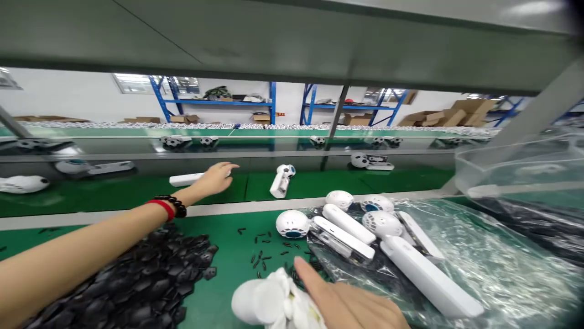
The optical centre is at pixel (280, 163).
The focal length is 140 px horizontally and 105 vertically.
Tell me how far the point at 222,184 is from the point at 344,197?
29.0 cm

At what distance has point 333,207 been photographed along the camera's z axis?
1.009ft

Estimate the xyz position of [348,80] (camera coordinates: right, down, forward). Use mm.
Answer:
(430, -693, 891)

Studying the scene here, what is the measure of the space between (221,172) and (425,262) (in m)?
0.426

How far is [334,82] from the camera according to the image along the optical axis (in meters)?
0.908

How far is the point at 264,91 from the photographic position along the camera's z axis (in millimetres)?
2754

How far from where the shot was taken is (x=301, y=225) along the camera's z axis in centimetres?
25.5

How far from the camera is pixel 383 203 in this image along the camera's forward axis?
1.048 feet

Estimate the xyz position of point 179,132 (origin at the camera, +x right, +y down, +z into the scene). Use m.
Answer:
(-2.712, -1.096, 3.807)

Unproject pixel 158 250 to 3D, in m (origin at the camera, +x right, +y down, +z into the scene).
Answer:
(-0.213, 0.201, 0.247)

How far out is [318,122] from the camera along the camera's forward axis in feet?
10.567

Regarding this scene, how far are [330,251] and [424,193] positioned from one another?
0.409 meters

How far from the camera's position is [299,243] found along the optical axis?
273mm

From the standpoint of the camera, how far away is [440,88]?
0.927 metres

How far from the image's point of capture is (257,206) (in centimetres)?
36.5
